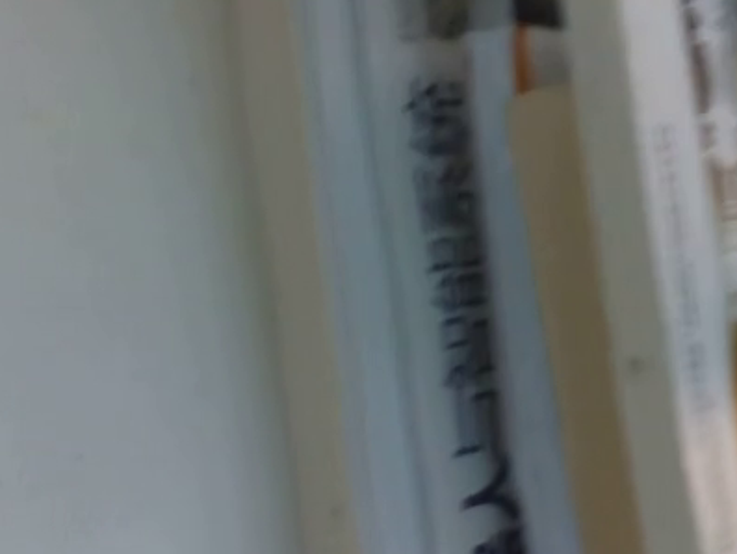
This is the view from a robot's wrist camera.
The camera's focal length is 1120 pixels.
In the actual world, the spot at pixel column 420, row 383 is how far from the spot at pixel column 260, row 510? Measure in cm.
Roughly 5.4 centimeters in a straight line.
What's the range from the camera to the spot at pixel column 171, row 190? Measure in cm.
It's about 28.2 centimeters away.
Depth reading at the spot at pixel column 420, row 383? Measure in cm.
About 27.5 centimeters from the camera.
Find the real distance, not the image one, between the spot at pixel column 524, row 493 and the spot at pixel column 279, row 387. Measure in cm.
roughly 6.9 centimeters
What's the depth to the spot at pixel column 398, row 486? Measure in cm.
Approximately 27.0 centimeters.
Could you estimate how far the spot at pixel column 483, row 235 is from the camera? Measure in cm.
It's about 29.0 centimeters away.
